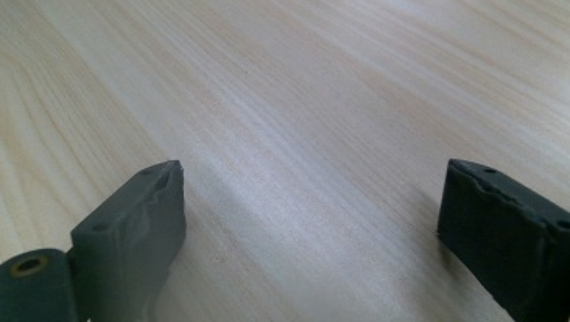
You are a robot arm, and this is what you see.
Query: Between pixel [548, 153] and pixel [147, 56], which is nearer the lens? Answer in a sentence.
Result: That would be pixel [548, 153].
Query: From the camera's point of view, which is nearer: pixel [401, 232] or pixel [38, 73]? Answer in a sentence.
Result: Pixel [401, 232] is the nearer one.
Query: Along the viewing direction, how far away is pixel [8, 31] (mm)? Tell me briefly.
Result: Approximately 146 mm.
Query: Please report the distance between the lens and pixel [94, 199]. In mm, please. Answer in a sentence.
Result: I'd say 109 mm.
